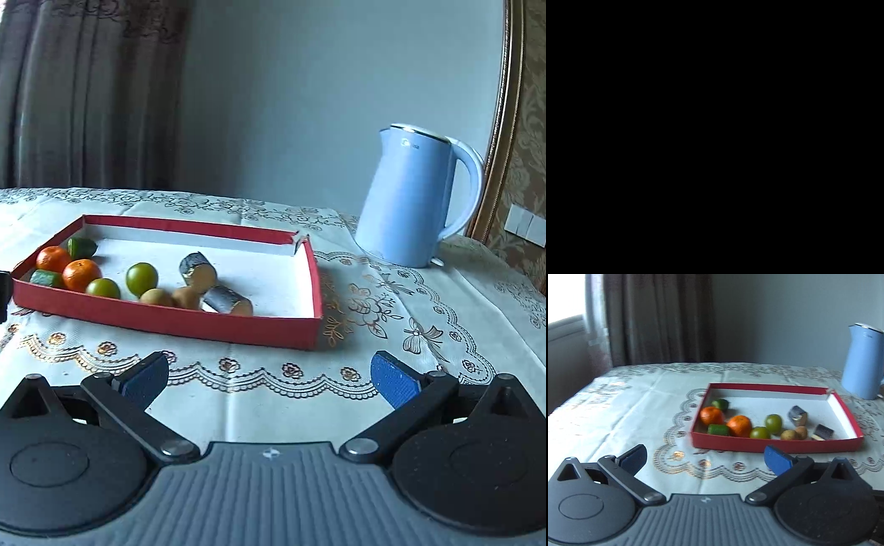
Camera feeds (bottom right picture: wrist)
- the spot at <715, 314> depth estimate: 1213 millimeters
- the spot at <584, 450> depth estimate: 266 millimeters
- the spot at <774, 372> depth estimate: 578 millimeters
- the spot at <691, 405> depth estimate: 404 millimeters
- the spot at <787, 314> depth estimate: 979 millimeters
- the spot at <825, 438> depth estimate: 256 millimeters
